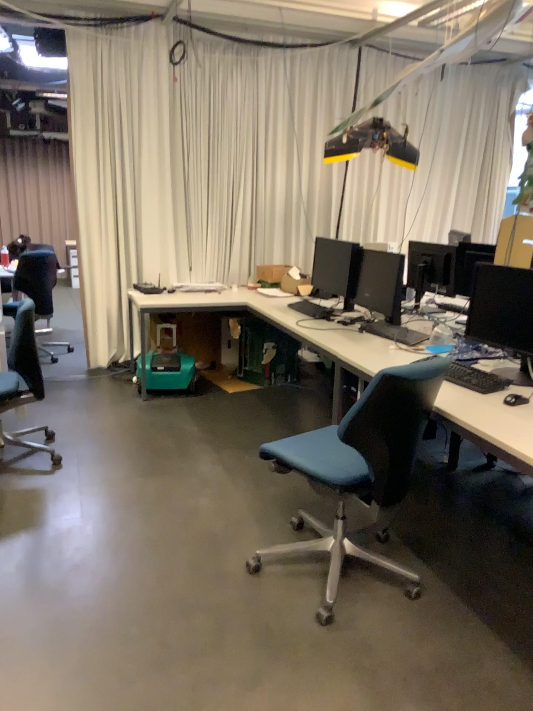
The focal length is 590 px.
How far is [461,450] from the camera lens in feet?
11.5

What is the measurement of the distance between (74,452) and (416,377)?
2240 mm

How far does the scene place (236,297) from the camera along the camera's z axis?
4539mm

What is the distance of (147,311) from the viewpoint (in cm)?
472

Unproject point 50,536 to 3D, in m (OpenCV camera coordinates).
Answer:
(-0.96, 0.80, 2.58)

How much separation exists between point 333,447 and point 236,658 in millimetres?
887

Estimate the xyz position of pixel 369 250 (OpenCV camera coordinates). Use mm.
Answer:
(652, -664, 3770)

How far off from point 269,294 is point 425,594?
2882 mm

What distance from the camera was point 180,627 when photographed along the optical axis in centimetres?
206

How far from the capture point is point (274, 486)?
10.3 feet

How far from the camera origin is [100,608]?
2145 millimetres

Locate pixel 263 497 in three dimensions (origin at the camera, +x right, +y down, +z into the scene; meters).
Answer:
(-0.02, 0.74, 3.01)

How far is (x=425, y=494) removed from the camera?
10.0 feet

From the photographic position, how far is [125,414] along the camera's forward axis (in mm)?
4074

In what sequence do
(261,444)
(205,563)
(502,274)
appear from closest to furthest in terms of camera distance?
(205,563) < (502,274) < (261,444)

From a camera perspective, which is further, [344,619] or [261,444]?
[261,444]

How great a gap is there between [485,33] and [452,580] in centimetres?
318

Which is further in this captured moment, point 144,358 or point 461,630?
point 144,358

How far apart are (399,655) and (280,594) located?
495 millimetres

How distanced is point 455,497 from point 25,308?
2476mm

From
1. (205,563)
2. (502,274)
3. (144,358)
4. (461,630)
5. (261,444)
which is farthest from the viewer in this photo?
(144,358)

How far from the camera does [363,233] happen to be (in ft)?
16.4
